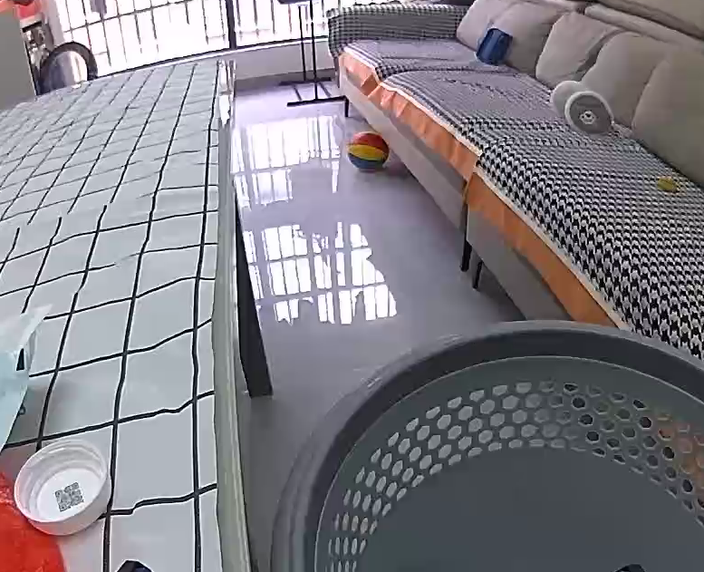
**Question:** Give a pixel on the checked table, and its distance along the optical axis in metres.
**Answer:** <21, 214>, 0.42 meters

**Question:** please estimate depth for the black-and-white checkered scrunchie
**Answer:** There isn't a black-and-white checkered scrunchie in this view.

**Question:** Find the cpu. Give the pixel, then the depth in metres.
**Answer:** The camera can't see the cpu from here.

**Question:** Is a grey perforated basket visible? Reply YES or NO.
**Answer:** YES

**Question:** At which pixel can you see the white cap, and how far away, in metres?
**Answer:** <63, 488>, 0.19 meters

